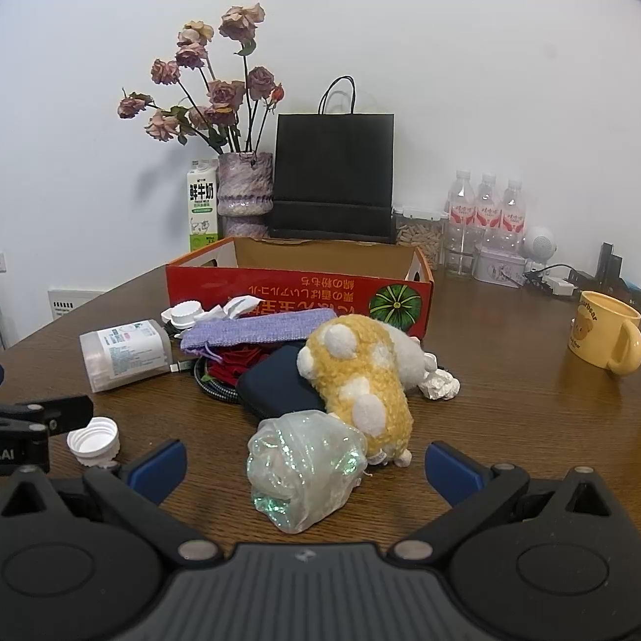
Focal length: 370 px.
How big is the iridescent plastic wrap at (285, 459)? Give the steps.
Actual size ~ 6.1 cm
Opposite edges: (251, 437), (347, 498)
Apparent size = sqrt((347 - 251)**2 + (498 - 437)**2) = 114 px
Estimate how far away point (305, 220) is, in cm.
74.4
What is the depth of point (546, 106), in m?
0.57
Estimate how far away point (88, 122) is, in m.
0.84
